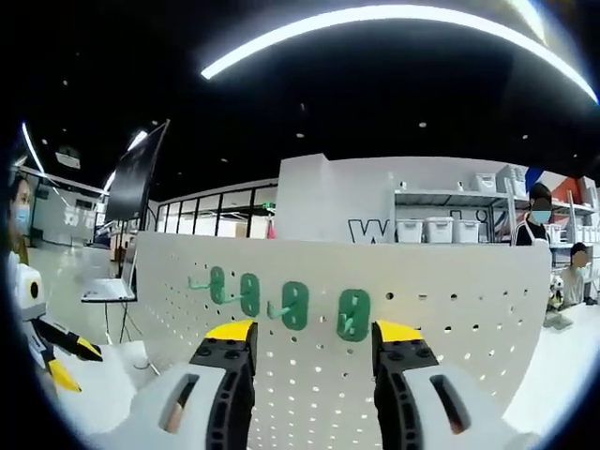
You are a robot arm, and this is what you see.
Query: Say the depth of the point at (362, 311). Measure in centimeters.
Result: ~14 cm
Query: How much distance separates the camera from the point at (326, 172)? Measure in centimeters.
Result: ~286 cm
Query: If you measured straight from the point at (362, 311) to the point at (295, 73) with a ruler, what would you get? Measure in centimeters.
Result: ~224 cm
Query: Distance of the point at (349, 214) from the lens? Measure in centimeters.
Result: ~269 cm
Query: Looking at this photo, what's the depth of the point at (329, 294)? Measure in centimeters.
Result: ~15 cm
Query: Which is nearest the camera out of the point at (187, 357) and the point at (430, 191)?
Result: the point at (187, 357)
